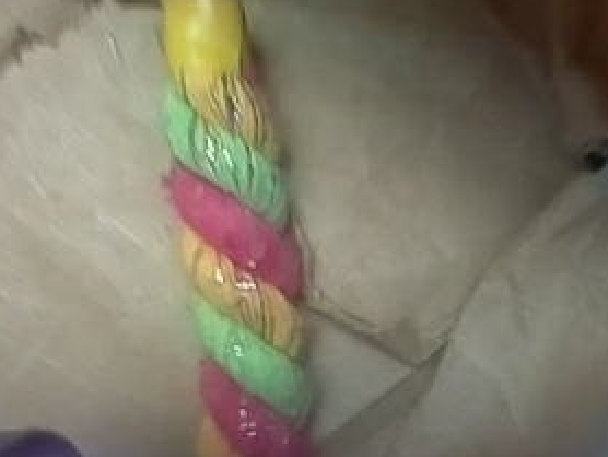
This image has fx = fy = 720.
The real-world distance between the surface at <504, 71> and the surface at <351, 92> is approximately 28 millimeters.
The surface at <204, 191> lies at a distance from the surface at <386, 33> of about 45 millimeters.
The actual distance between the surface at <431, 263> and the surface at <532, 180> is close to 24 millimeters.
In camera coordinates, the surface at <351, 92> has a depth of 131 millimeters.
The z-distance from the camera to the surface at <431, 263> is 127 millimeters.
The range from the camera to the surface at <386, 33> is 131 millimeters.
The surface at <504, 71> lies at roughly 129 millimeters from the camera.
Relative to the camera, the surface at <532, 180> sits at a depth of 128 millimeters.
